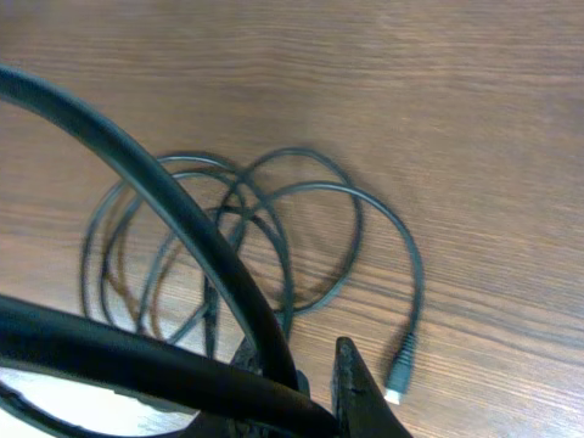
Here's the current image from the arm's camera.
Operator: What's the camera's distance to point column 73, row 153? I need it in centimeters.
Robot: 40.4 centimeters
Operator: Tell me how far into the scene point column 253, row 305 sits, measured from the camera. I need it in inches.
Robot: 2.8 inches
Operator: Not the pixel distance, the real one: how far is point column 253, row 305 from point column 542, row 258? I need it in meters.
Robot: 0.244 meters
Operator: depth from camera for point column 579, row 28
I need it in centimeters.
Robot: 25.5 centimeters
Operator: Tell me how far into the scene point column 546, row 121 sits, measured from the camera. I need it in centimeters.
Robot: 25.5 centimeters
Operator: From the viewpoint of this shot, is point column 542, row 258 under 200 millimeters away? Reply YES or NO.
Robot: NO
